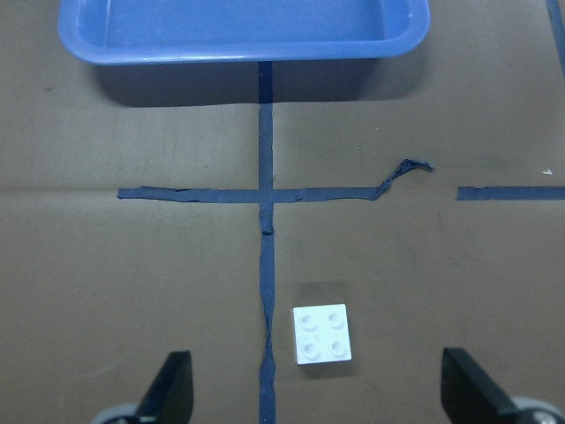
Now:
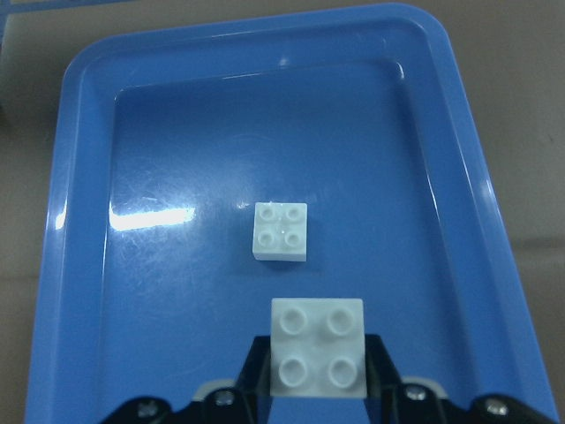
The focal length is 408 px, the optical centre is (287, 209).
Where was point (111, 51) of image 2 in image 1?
out of view
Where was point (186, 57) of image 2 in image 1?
out of view
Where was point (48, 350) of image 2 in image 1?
out of view
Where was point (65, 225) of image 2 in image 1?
out of view
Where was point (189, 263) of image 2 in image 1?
out of view
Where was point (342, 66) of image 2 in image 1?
out of view
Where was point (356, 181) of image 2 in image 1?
out of view
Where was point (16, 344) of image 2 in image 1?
out of view
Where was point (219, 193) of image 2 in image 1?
out of view
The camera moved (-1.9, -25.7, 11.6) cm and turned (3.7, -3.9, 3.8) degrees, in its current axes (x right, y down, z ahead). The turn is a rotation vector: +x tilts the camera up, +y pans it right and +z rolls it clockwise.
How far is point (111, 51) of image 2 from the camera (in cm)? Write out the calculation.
Same point in image 1: out of view, so can't triangulate
Depth ≈ 28.7 cm
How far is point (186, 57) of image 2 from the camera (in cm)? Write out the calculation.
Same point in image 1: out of view, so can't triangulate
Depth ≈ 29.6 cm
